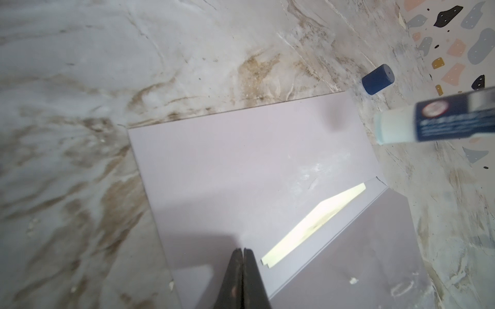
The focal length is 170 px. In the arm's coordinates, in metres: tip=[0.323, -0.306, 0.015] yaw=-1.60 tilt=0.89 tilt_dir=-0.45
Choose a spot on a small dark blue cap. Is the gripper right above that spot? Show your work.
Small dark blue cap: pixel (380, 77)
Going straight down, the gripper lands at: (238, 261)
Error right in the image ≈ 0.180 m
Error up in the image ≈ 0.176 m
Image right, in the arm's axes = (cos(yaw), sin(yaw)) = (cos(-1.60), sin(-1.60)) = (-0.029, -1.000)
Image up, in the arm's axes = (-sin(yaw), cos(yaw)) = (1.000, -0.029)
Move = error right × image right + error up × image up = 0.180 × (-0.029, -1.000) + 0.176 × (1.000, -0.029) = (0.171, -0.185) m
New position = tip + move = (0.323, -0.306) + (0.171, -0.185) = (0.494, -0.491) m
Distance to move = √(0.171² + (-0.185)²) = 0.252 m
Lined up (within 0.02 m)? 0.252 ≥ 0.02, so no
